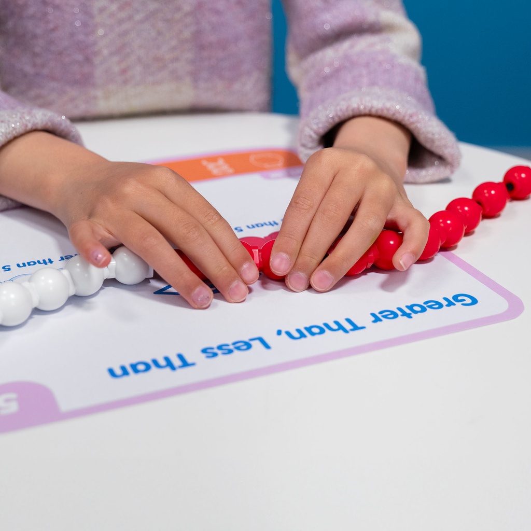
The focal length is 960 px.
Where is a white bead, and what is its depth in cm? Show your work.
Pixel: (50, 288)
Edges: (42, 268), (57, 308)
Size in pixels = sqrt((57 - 42)^2 + (308 - 268)^2) = 43 px
Real size ≈ 2.1 cm
Depth = focal length * real size / size in pixels = 960 * 2.1 / 43 = 46.9 cm
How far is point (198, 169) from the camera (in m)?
0.658
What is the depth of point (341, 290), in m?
0.503
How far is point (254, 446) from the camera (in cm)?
40.3
